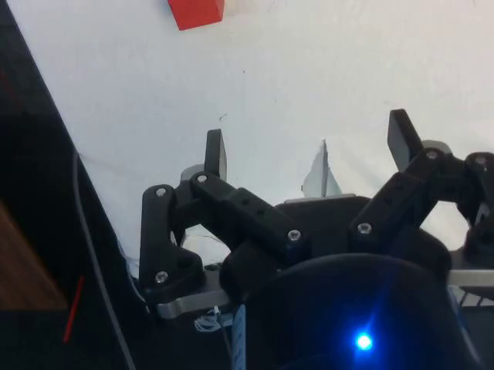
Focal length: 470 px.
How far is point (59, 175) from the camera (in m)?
1.315
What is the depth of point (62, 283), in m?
1.189
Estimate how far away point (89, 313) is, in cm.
116.9
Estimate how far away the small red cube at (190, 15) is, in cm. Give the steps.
Physical size ≈ 5.3 cm
Edges: (173, 15), (222, 15)
Size in pixels = 222 − 173 = 49 px
Depth = focal length × physical size ÷ size in pixels = 470 × 5.3 ÷ 49 = 50.8 cm
